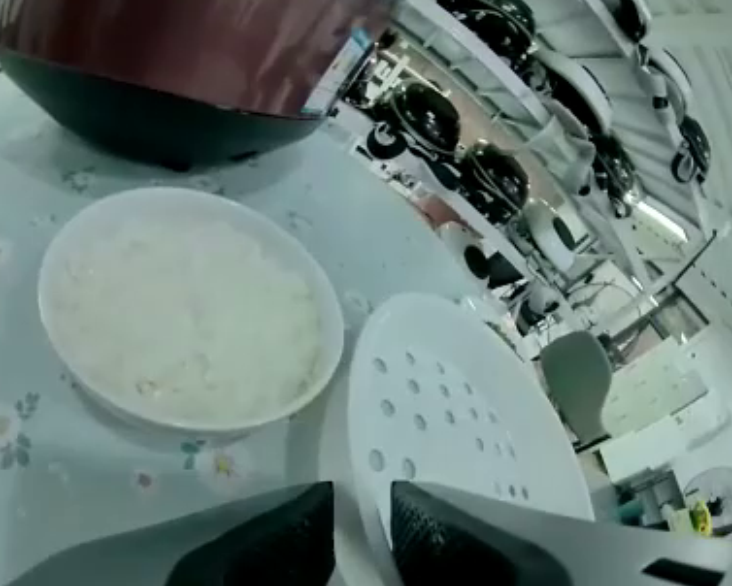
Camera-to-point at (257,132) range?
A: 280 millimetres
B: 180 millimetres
B: 180 millimetres
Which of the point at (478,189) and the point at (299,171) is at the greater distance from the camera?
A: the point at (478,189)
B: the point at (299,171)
A: the point at (478,189)
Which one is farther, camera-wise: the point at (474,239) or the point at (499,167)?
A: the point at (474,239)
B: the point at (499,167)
A: the point at (474,239)
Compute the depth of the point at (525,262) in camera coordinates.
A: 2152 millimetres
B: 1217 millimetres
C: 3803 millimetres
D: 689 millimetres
B: 1217 millimetres
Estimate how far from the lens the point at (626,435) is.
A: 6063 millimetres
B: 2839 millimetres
B: 2839 millimetres
